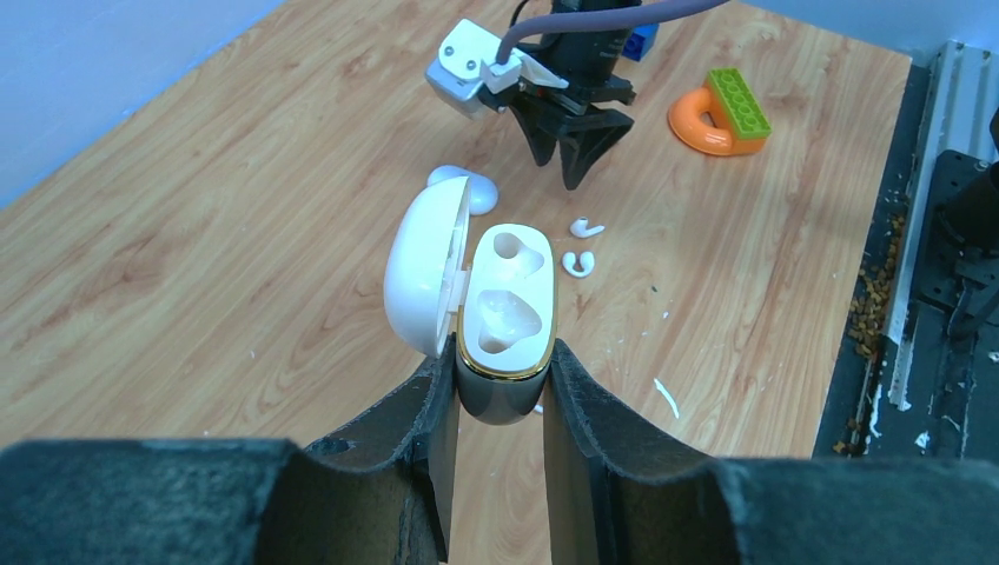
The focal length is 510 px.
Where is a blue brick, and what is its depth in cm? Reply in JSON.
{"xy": [643, 46], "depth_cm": 57.4}
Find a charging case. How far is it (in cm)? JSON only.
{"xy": [497, 293], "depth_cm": 11.8}
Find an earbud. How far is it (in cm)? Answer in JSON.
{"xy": [588, 259], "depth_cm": 44.0}
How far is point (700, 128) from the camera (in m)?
0.52
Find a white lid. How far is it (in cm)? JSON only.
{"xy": [424, 279], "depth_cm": 10.5}
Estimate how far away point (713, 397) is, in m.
0.39
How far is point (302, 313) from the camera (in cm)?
41.9
